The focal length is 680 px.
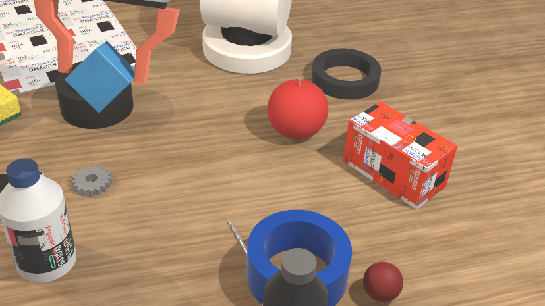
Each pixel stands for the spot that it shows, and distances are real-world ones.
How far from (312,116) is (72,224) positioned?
1.085ft

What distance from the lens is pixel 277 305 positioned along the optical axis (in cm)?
58.6

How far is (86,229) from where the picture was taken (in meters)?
0.792

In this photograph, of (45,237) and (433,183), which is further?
(433,183)

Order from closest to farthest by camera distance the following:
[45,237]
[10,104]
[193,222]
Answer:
[45,237]
[193,222]
[10,104]

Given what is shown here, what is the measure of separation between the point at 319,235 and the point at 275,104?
0.219 m

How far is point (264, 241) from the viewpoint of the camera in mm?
725

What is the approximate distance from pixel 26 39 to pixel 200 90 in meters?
0.320

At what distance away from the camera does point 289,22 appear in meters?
1.179

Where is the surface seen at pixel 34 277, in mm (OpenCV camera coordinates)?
(-256, 134, 726)

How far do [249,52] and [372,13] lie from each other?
296 mm

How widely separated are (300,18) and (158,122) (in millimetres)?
374

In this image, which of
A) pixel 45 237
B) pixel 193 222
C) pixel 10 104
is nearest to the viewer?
pixel 45 237

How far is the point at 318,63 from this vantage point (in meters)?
1.039

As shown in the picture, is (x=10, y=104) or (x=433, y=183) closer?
(x=433, y=183)

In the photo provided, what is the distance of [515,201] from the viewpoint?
85.9 centimetres

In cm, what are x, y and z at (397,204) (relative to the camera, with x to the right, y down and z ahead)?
(15.6, 6.4, 84.6)

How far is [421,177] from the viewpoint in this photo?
0.807m

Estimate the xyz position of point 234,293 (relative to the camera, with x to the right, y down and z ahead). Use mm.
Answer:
(-41, 152, 731)

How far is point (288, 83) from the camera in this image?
0.906 m

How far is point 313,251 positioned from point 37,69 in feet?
1.780

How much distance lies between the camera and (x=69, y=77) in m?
0.569

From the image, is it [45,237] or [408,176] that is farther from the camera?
[408,176]
